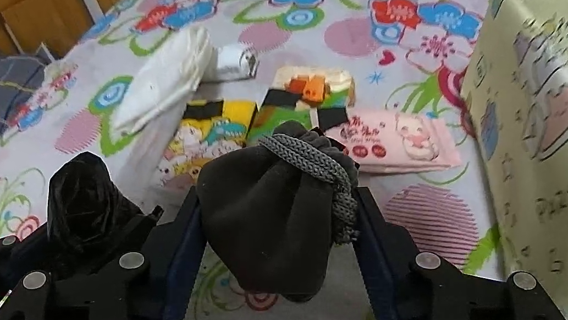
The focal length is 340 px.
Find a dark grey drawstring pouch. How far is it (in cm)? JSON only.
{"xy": [268, 217], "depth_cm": 9.8}
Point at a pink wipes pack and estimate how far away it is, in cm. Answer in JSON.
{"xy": [398, 146], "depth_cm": 17.5}
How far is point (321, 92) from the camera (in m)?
0.223
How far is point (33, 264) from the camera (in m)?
0.096
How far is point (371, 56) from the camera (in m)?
0.270
